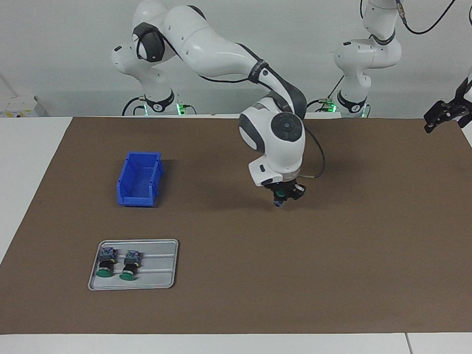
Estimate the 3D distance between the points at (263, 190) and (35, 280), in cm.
71.8
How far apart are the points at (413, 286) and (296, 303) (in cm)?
33.7
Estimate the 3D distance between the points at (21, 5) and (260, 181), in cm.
155.3
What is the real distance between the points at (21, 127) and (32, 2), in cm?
69.0
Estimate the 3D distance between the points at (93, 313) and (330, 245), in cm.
68.9
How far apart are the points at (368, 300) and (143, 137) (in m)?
0.952
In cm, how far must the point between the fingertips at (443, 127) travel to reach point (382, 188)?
32.8
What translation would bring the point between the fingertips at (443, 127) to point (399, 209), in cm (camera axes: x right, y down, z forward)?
0.3, 23.3, 23.4
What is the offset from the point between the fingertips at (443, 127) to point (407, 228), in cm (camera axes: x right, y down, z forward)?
1.0, 28.9, 19.7
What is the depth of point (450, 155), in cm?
115.0
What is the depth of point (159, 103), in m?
1.274
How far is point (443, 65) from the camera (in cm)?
181.2
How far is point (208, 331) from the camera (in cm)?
78.1
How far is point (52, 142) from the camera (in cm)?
114.6
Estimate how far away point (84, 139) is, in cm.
115.9
